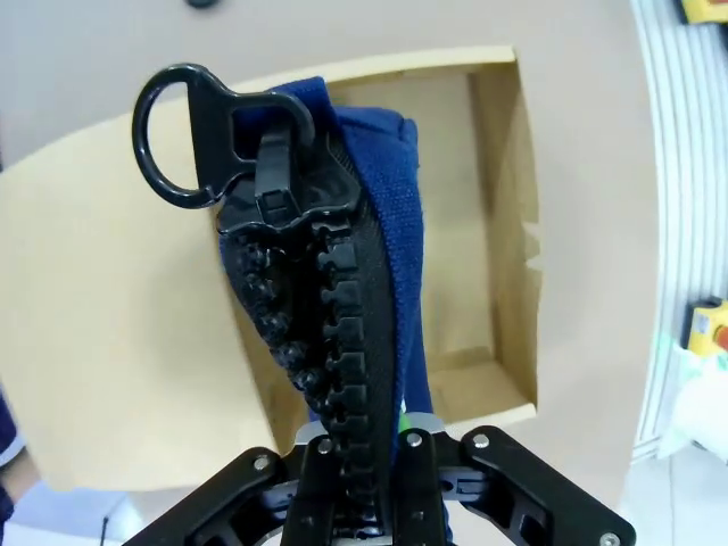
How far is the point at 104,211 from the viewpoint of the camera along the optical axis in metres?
0.20

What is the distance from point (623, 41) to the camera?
274 millimetres

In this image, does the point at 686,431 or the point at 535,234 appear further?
the point at 686,431

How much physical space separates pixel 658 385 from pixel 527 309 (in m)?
0.49

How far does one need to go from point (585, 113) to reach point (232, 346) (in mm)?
323

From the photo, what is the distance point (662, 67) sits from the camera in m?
0.40

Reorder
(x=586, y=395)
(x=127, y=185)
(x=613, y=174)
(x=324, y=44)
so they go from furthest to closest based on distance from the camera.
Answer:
(x=586, y=395) > (x=613, y=174) > (x=324, y=44) > (x=127, y=185)

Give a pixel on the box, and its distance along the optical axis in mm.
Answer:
(506,228), 279 mm

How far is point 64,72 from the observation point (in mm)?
255

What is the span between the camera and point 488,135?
10.94 inches

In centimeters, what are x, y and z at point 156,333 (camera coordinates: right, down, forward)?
(-12.5, 3.3, 22.5)

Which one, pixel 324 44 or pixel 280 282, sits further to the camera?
pixel 324 44

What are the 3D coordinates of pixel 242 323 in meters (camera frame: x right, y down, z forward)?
(-0.074, 0.027, 0.243)

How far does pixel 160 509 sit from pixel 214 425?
251mm

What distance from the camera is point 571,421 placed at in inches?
14.78

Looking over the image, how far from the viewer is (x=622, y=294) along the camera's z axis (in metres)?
0.34

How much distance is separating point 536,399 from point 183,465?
0.811 feet

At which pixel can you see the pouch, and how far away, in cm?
(387, 239), 9.1 cm

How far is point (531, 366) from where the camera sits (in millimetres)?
271
